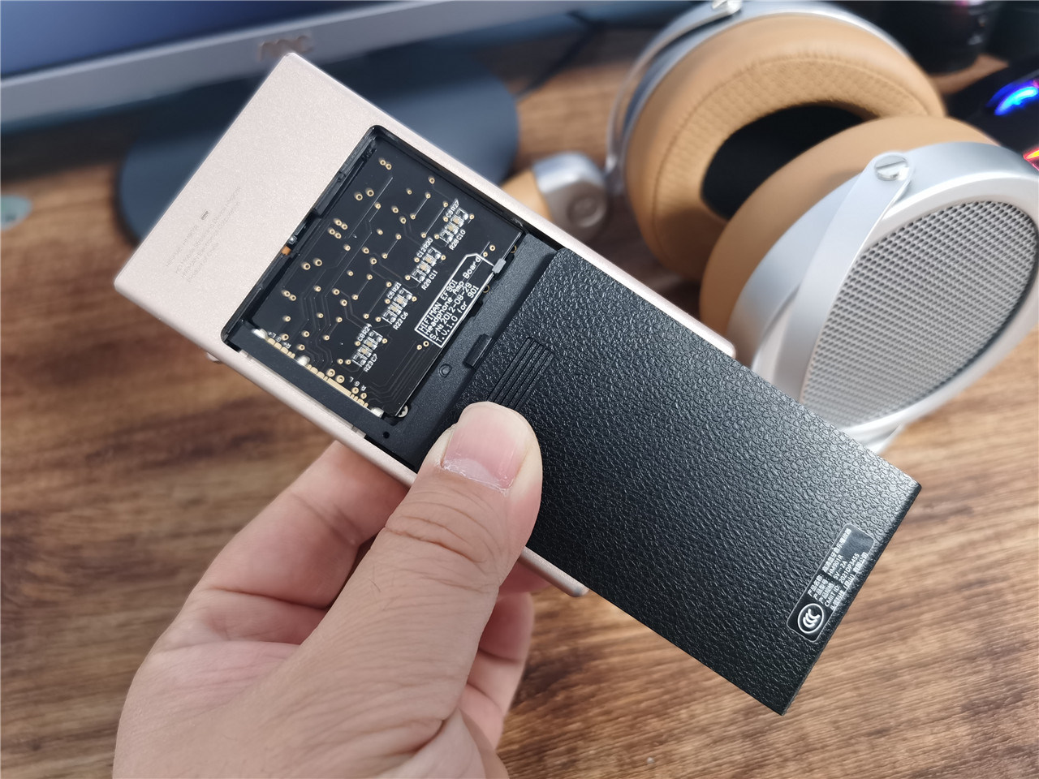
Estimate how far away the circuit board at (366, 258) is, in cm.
18.2
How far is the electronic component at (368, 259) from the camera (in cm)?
18.2
